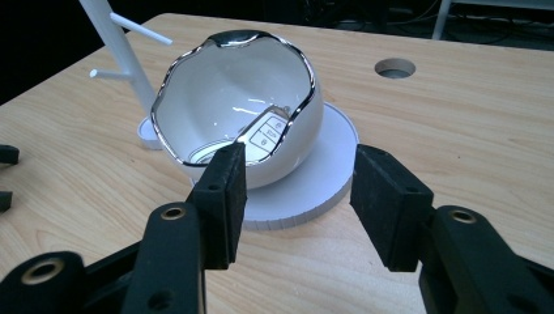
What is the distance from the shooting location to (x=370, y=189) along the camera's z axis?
0.092 m

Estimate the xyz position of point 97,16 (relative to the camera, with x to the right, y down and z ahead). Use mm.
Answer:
(-152, -121, 240)

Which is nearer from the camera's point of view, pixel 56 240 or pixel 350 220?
pixel 350 220

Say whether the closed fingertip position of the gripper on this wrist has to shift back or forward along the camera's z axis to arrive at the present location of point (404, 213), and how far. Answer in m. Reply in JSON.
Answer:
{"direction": "back", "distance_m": 0.037}

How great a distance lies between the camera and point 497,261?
5.5cm

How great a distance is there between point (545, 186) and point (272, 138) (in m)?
0.224

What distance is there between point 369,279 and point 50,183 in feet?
1.140

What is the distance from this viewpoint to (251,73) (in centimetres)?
27.1

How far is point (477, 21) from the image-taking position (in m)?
1.704

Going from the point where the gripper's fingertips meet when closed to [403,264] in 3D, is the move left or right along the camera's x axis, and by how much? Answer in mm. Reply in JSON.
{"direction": "right", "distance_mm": 27}

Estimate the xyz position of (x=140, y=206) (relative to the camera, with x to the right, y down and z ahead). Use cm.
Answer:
(-13.2, 4.7, 27.5)

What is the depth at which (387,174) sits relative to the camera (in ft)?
0.273

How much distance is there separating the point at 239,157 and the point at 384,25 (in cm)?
170.8

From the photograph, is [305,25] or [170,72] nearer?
[170,72]

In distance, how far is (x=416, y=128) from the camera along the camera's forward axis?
0.288m

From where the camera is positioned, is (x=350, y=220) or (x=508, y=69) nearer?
(x=350, y=220)

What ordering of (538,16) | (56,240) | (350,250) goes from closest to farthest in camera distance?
1. (350,250)
2. (56,240)
3. (538,16)

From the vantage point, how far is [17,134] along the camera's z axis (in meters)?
0.399

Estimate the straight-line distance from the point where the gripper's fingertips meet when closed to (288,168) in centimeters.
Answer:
9.9

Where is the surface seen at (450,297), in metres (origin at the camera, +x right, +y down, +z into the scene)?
(0.040, 0.032, 0.065)

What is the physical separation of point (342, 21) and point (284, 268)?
203.6cm

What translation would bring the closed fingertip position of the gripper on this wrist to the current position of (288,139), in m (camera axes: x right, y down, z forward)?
(-0.001, -0.021, 0.080)

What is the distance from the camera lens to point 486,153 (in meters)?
0.255

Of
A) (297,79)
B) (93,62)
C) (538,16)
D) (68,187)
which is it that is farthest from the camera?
(538,16)

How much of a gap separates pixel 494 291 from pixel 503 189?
0.766ft

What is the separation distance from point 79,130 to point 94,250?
0.207 metres

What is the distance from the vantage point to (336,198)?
0.237m
